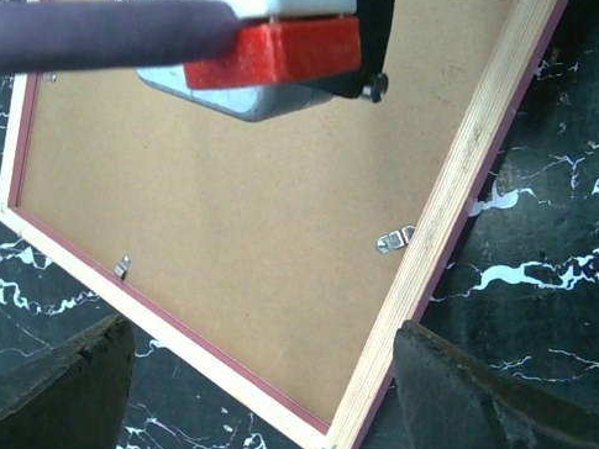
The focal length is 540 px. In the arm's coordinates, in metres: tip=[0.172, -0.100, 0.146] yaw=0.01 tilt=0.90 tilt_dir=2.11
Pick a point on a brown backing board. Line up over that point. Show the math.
Brown backing board: pixel (246, 209)
Where the gripper would land: (405, 273)
Gap right in the image: about -0.096 m
Gap up in the image: about 0.028 m
Image right, in the arm's axes = (cos(yaw), sin(yaw)) = (cos(0.01), sin(0.01)) = (1.000, 0.010)
Image up, in the arm's axes = (-sin(yaw), cos(yaw)) = (-0.010, 1.000)
Move = gap right * image right + gap up * image up = -0.096 * (1.000, 0.010) + 0.028 * (-0.010, 1.000) = (-0.096, 0.027) m
New position = tip + move = (0.172, -0.100) + (-0.096, 0.027) = (0.076, -0.073) m
Distance to move = sqrt((-0.096)^2 + 0.027^2) = 0.100 m
Lined up to begin with (within 0.02 m)? 0.100 >= 0.02, so no
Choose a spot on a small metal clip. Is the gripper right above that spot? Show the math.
Small metal clip: pixel (394, 241)
Where the gripper would land: (405, 273)
Gap right in the image: about -0.008 m
Gap up in the image: about 0.014 m
Image right, in the arm's axes = (cos(yaw), sin(yaw)) = (cos(0.01), sin(0.01)) = (1.000, 0.010)
Image up, in the arm's axes = (-sin(yaw), cos(yaw)) = (-0.010, 1.000)
Move = gap right * image right + gap up * image up = -0.008 * (1.000, 0.010) + 0.014 * (-0.010, 1.000) = (-0.008, 0.014) m
New position = tip + move = (0.172, -0.100) + (-0.008, 0.014) = (0.164, -0.086) m
Distance to move = sqrt((-0.008)^2 + 0.014^2) = 0.016 m
Lined up (within 0.02 m)? 0.016 < 0.02, so yes
